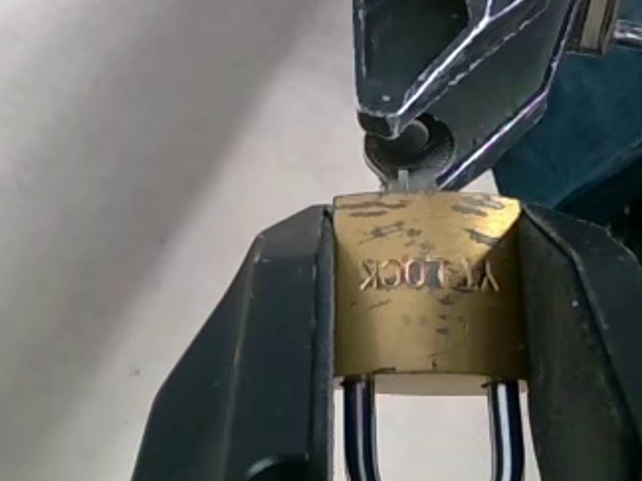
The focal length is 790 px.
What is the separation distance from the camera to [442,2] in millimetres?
96

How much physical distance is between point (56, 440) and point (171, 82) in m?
0.126

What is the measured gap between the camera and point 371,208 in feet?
0.326

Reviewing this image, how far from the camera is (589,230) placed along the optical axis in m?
0.091

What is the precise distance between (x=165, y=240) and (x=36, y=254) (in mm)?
38

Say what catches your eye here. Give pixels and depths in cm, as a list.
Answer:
- brass padlock [428,309]: 9.3 cm

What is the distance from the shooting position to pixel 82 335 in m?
0.212

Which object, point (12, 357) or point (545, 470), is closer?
point (545, 470)

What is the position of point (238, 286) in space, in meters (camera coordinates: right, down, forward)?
(-0.009, 0.005, 0.085)

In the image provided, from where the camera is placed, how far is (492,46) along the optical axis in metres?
0.096

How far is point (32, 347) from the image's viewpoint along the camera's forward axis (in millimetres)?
204

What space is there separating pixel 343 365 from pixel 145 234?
0.501ft

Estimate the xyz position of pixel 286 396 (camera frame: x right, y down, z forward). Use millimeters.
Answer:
(-3, 13, 68)

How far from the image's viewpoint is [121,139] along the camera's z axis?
0.247 metres

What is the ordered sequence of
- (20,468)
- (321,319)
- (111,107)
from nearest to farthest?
(321,319) < (20,468) < (111,107)

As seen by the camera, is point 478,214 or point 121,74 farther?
point 121,74

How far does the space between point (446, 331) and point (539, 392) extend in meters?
0.012

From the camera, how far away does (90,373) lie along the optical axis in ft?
0.686
